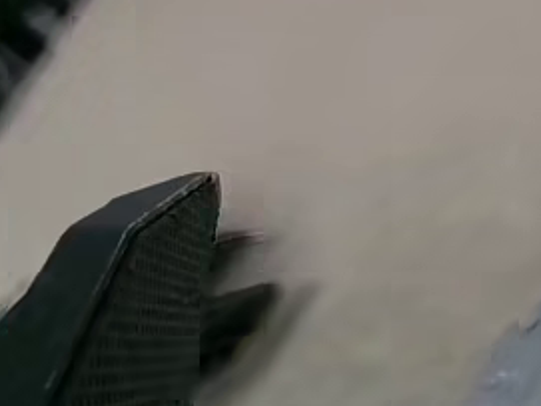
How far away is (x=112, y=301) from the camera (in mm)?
72

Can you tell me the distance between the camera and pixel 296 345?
0.926 ft

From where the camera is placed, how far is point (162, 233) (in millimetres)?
84

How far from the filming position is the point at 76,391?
6.5 centimetres

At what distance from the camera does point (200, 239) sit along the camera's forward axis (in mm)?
98

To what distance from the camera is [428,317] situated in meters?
0.246

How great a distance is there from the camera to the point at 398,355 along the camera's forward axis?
0.813 feet

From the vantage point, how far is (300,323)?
0.938ft

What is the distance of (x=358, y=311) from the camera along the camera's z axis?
27.0 cm
